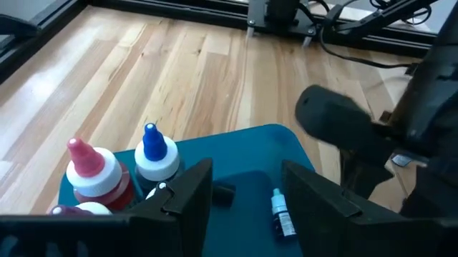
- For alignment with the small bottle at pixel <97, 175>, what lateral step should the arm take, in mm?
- Left by 86mm
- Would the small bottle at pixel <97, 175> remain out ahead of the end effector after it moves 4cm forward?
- Nope
